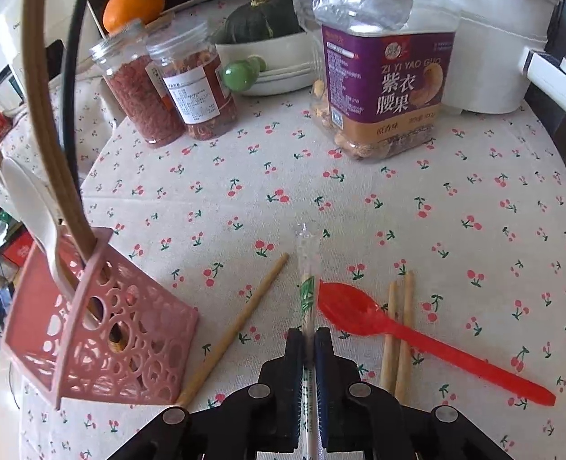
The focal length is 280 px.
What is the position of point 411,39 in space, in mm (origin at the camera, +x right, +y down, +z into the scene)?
(73, -121, 128)

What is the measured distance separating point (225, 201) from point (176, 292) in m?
0.081

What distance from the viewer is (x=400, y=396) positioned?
122 mm

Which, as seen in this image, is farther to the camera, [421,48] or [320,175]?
[320,175]

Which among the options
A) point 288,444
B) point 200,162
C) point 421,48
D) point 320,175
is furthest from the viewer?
point 200,162

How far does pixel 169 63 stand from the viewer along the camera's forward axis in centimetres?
19.6

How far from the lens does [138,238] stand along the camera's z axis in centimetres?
22.3

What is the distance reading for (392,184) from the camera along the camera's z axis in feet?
0.664

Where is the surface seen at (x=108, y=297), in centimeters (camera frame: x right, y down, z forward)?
(-7.7, 2.6, 10.1)

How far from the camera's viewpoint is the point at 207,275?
0.191 m

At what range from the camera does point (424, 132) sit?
0.208 metres

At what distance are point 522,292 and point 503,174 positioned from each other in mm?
113

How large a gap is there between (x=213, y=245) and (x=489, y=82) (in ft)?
0.947

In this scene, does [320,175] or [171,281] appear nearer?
[171,281]

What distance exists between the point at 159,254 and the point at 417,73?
0.235 m

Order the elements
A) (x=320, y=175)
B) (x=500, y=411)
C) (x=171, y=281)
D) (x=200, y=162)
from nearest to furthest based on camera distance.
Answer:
(x=500, y=411) < (x=171, y=281) < (x=320, y=175) < (x=200, y=162)

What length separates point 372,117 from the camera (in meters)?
0.175

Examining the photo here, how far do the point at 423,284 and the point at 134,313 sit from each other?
0.168 metres

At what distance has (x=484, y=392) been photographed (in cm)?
11.2

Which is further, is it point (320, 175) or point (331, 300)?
point (320, 175)

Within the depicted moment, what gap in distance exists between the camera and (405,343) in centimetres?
13.8

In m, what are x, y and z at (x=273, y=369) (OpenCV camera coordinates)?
(-0.004, 0.046, 0.085)

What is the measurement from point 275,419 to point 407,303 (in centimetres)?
11.9
